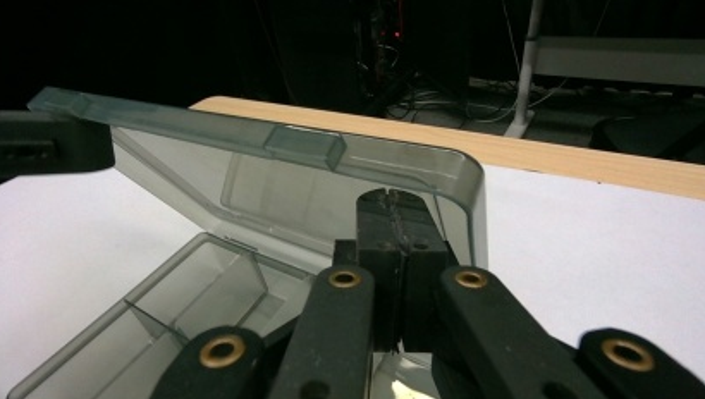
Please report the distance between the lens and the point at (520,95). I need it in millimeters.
1468
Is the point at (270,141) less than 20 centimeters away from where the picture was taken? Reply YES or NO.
YES
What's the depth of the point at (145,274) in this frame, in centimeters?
29.8
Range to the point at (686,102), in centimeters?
152.6
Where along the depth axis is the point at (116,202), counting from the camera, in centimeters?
38.9
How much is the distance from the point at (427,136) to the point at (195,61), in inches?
47.5
